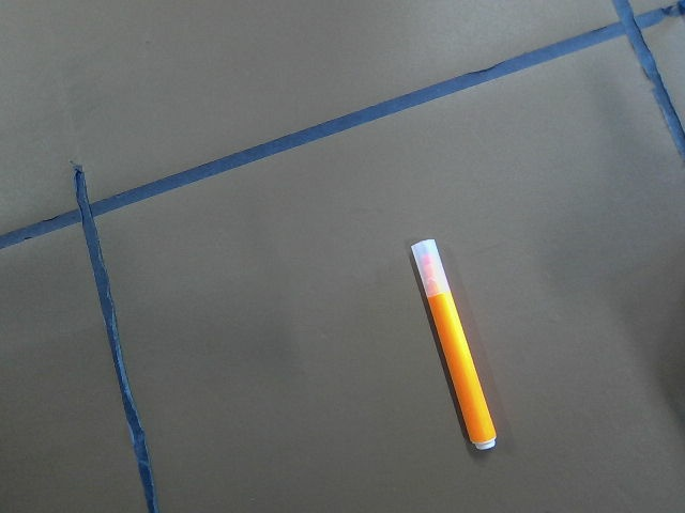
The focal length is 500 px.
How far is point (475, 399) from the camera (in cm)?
30.9
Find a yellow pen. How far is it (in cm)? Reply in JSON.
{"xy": [443, 309], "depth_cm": 31.8}
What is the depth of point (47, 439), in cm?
34.5
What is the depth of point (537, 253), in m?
0.32
